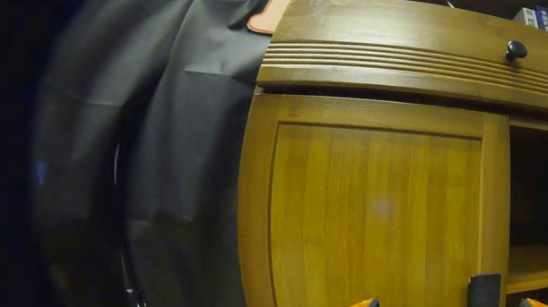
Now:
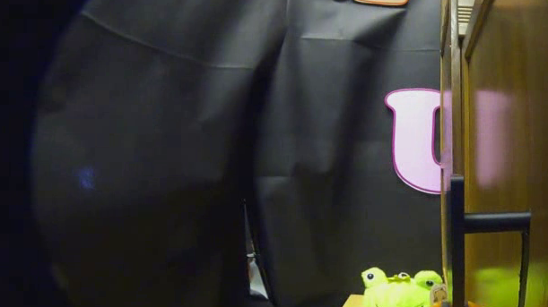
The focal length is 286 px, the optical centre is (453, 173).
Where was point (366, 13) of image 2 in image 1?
[255, 44]
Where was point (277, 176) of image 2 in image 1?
[142, 220]
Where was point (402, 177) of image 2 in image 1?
hidden
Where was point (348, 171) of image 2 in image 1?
[213, 220]
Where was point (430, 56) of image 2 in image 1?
hidden
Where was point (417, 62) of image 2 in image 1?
hidden
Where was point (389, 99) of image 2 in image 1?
hidden
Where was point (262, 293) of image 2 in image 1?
out of view
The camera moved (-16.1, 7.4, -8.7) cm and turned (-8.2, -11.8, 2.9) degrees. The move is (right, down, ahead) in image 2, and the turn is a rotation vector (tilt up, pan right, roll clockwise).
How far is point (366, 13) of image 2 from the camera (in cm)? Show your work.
Match in image 1: (255, 44)
Lens distortion: too large to triangulate
Estimated depth ~ 62.8 cm
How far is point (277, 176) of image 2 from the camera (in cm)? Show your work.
Match in image 1: (142, 220)
Lens distortion: too large to triangulate
Estimated depth ~ 49.9 cm
